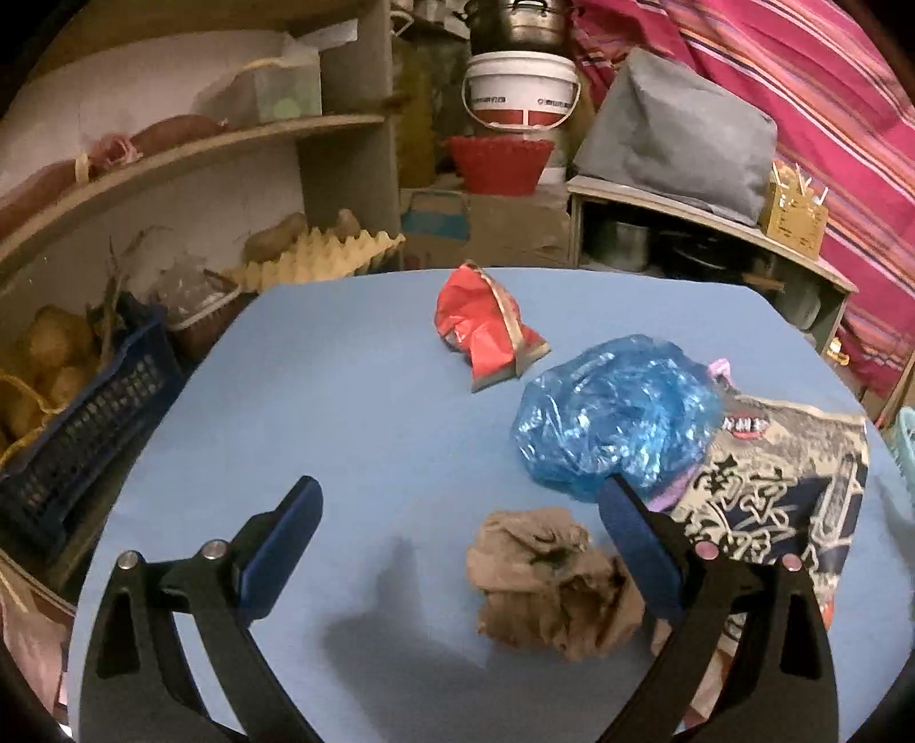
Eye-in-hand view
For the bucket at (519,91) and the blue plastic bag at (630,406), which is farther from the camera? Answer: The bucket
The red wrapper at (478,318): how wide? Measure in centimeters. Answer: 5.9 centimeters
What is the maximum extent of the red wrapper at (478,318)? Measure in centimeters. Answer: 8.7 centimeters
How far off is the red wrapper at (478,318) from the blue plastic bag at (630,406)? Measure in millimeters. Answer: 129 millimeters
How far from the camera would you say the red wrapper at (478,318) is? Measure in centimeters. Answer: 25.1 centimeters
